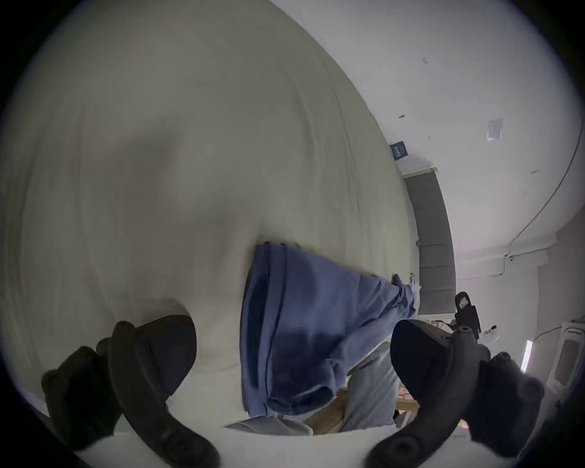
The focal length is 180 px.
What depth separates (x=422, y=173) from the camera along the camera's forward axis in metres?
1.187

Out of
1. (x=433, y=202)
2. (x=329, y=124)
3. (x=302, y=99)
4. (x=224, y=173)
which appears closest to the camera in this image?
(x=224, y=173)

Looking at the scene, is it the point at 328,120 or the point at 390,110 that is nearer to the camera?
the point at 328,120

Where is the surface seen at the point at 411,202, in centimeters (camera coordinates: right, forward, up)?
(93.5, 118.5, 25.0)

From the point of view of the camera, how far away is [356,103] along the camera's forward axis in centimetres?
51.9

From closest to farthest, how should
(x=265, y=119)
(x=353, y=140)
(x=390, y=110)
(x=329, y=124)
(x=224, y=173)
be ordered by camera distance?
1. (x=224, y=173)
2. (x=265, y=119)
3. (x=329, y=124)
4. (x=353, y=140)
5. (x=390, y=110)

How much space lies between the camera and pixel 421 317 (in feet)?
2.917

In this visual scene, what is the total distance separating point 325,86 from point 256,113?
0.283 m

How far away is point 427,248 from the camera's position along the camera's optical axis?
1.014 m

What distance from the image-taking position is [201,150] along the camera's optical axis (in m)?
0.100

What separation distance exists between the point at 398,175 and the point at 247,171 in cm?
114.2

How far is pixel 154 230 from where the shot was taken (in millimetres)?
76

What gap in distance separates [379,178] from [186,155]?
0.509 metres

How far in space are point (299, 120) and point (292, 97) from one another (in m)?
0.039

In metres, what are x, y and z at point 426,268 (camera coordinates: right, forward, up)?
(0.916, 0.979, -0.230)

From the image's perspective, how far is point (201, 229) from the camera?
0.321ft

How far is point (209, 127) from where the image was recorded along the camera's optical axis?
4.11 inches

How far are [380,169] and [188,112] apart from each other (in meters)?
0.575

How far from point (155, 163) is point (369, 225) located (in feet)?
1.105

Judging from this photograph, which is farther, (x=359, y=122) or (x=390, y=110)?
(x=390, y=110)

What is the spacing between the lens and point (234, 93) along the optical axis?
0.122m

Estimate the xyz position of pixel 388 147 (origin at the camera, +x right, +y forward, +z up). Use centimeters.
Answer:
(63.0, 98.3, 57.6)

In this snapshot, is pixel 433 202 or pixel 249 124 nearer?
pixel 249 124
